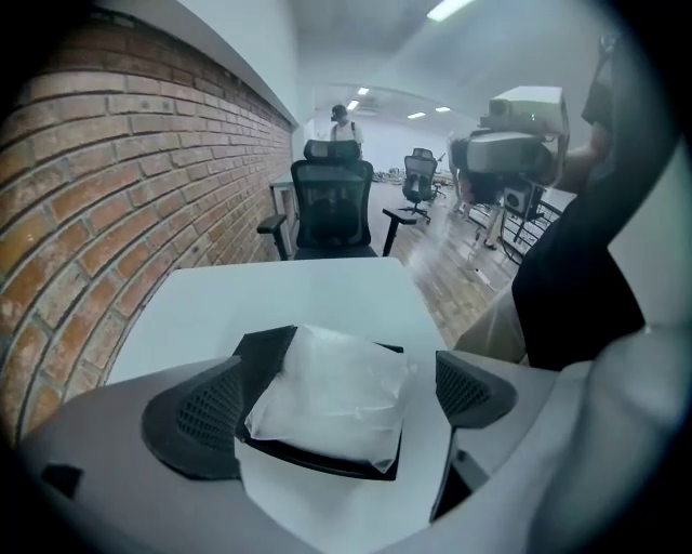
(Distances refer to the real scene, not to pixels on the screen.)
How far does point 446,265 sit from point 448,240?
0.74 meters

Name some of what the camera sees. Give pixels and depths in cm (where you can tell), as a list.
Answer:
- white packet (324, 379)
- black container (262, 350): 15.5 cm
- black office chair (334, 206): 97.2 cm

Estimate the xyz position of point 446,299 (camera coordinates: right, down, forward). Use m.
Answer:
(0.925, 0.195, 1.313)

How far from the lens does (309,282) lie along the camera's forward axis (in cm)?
30.5

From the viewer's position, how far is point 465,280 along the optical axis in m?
1.50

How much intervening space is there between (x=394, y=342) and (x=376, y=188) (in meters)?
4.95

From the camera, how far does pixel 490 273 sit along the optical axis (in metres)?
1.62

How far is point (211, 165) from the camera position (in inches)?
17.88

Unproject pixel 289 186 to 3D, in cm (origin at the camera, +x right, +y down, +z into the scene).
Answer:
(-43.6, -74.0, 119.0)

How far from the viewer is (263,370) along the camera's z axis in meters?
0.13

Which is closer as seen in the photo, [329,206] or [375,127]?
[329,206]

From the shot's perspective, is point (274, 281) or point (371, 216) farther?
point (371, 216)

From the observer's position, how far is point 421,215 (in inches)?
112.56

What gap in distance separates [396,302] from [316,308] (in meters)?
0.14

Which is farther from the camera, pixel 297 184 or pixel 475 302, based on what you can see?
pixel 475 302

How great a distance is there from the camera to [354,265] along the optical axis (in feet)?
1.14

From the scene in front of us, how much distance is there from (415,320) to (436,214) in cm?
362.2

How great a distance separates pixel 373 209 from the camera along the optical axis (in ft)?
9.56
